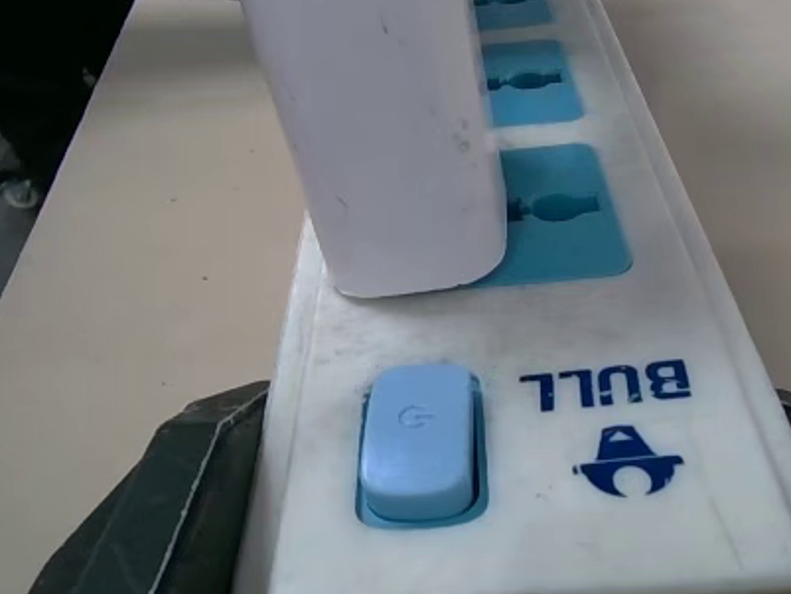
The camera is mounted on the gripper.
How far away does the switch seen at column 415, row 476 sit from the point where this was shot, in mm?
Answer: 72mm from the camera.
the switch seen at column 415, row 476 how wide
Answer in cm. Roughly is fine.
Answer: roughly 1cm
